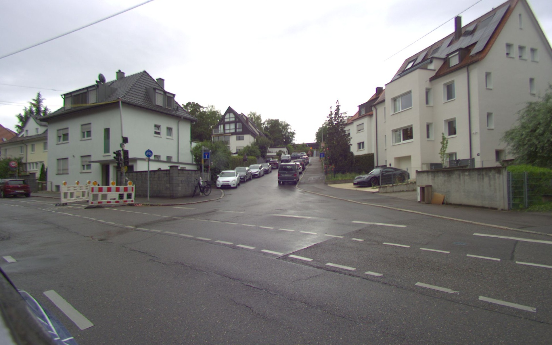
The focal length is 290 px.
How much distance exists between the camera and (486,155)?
69.8 ft

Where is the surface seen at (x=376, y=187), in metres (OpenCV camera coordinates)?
(7.62, 1.09, 20.90)

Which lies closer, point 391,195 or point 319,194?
point 391,195

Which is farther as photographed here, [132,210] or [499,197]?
[132,210]

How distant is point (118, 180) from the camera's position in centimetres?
2060

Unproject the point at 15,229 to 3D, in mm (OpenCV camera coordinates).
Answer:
(-7771, 1697, 8687)

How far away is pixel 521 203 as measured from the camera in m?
10.5

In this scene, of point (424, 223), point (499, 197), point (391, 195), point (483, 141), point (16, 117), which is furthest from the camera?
point (16, 117)

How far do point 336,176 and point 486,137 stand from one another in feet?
39.3

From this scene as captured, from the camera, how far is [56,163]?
96.5 ft

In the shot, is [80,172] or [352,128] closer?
[80,172]

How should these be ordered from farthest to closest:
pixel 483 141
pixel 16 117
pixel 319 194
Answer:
pixel 16 117 → pixel 483 141 → pixel 319 194

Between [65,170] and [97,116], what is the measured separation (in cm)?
718

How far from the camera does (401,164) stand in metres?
27.9

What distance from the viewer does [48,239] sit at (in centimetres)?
717

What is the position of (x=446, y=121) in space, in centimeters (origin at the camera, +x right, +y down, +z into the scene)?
(1473, -408, 2424)

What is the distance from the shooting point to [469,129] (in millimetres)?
21918

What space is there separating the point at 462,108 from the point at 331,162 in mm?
12716

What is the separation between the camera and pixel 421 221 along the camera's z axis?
816cm

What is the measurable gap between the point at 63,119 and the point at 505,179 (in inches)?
1386

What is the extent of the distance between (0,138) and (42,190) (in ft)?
121

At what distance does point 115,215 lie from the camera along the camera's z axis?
11752 millimetres

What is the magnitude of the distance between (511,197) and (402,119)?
58.9 feet
